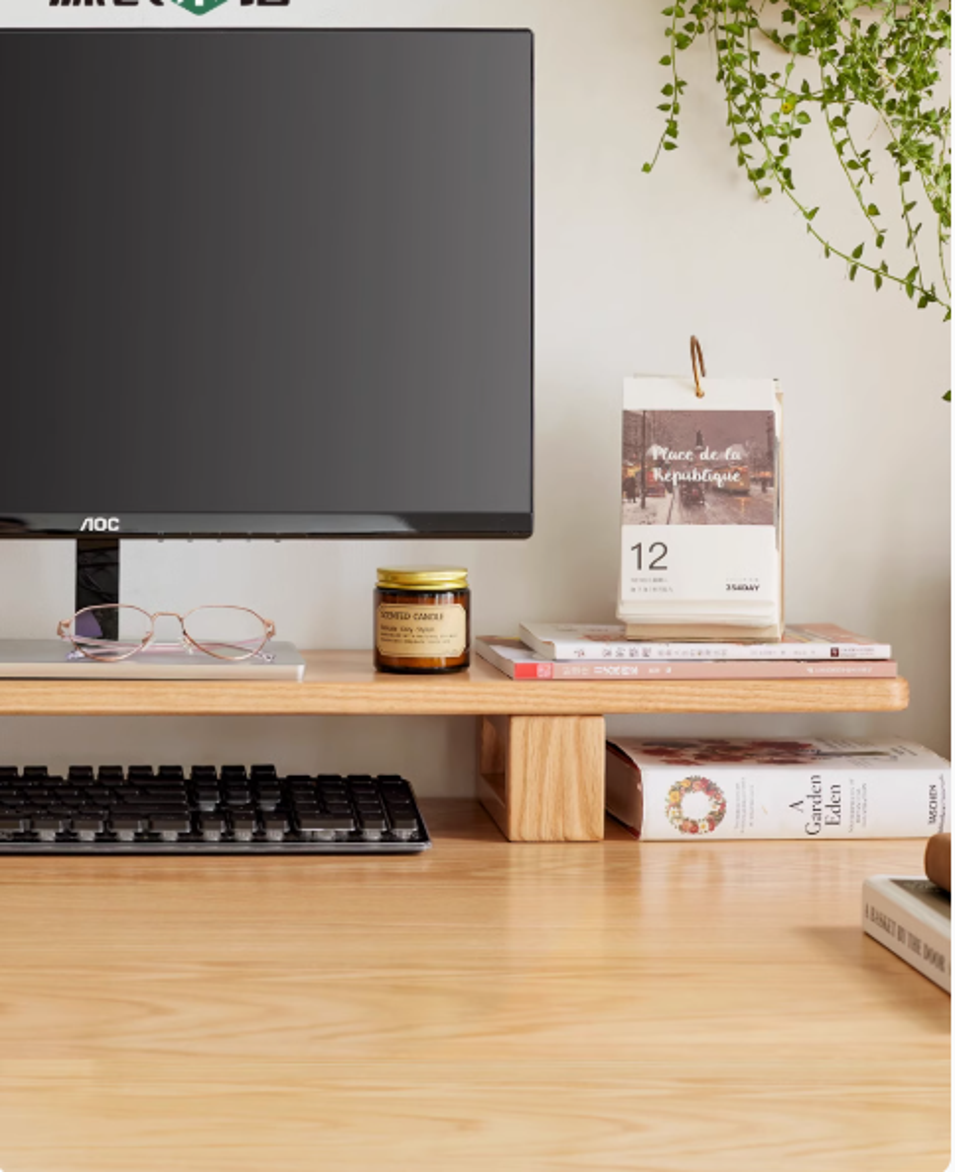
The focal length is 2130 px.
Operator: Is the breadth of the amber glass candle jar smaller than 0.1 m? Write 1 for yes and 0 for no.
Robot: 1
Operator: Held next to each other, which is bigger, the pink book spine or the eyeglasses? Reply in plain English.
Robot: The pink book spine is the larger one.
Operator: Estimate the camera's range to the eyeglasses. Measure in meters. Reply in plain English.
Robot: About 1.49 m from the camera.
